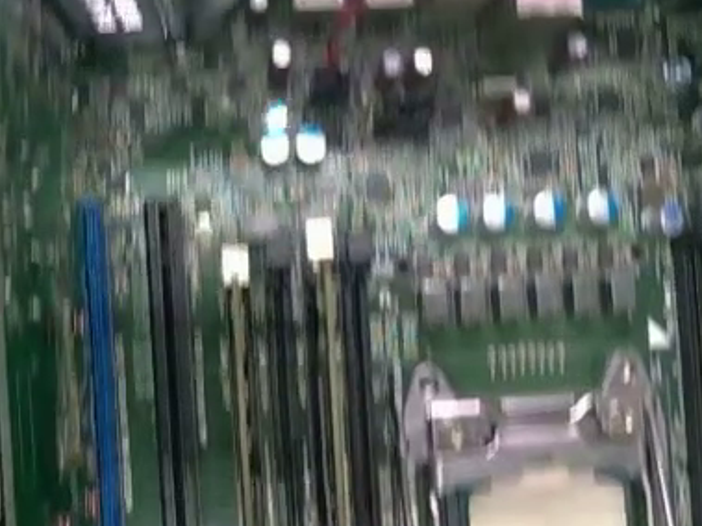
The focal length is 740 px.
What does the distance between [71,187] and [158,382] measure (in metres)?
0.055

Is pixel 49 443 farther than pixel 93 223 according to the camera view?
No

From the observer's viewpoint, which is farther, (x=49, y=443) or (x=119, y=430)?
(x=119, y=430)

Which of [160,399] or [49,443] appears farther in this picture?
[160,399]

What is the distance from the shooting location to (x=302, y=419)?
0.634ft

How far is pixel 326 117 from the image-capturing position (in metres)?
0.201

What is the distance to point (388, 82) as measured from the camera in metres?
0.197

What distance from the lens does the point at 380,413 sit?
0.645 feet

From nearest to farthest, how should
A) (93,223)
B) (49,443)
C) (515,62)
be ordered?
1. (49,443)
2. (93,223)
3. (515,62)

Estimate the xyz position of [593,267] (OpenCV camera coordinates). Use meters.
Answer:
(0.067, 0.001, 0.207)

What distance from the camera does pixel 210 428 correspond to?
0.191m

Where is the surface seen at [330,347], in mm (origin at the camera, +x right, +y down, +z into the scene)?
(-6, 23, 195)

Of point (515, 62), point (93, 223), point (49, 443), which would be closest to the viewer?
point (49, 443)

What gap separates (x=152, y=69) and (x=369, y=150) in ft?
0.205

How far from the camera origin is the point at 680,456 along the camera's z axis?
20.7 cm

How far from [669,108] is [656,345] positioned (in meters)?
0.067

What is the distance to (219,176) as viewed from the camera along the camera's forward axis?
0.196 m

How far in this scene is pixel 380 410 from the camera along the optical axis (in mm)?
197

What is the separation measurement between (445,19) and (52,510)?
0.501 feet

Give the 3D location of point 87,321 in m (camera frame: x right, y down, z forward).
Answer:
(-0.065, 0.014, 0.177)

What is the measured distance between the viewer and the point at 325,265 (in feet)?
0.610

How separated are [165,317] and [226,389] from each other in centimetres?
2.5

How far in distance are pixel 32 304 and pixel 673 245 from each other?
0.168 metres
